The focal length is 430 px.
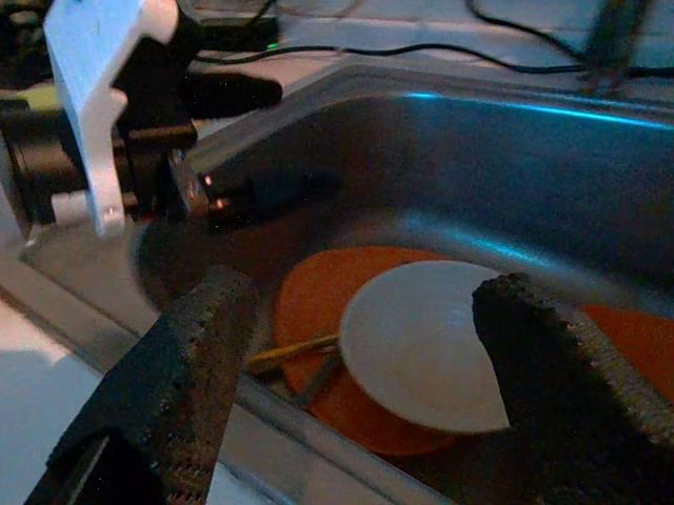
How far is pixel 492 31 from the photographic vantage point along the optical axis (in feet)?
1.42

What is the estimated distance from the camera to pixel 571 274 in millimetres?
409

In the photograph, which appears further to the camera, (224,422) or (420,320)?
(420,320)

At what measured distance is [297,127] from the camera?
1.267 feet

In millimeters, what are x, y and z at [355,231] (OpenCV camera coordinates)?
(26, -18, 472)

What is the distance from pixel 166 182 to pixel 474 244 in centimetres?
37.1

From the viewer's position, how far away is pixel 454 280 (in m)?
0.36

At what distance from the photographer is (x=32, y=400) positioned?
0.17m

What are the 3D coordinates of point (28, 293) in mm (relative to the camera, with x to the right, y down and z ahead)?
(-156, 23, 217)

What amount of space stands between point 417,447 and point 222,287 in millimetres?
267

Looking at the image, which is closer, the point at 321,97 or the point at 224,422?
the point at 224,422

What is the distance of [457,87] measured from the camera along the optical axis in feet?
1.35

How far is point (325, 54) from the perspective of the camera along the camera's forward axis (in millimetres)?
525

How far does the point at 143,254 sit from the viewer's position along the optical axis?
247 millimetres

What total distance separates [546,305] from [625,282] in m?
0.38

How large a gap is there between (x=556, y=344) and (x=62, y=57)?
0.15 m

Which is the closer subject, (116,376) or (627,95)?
(116,376)
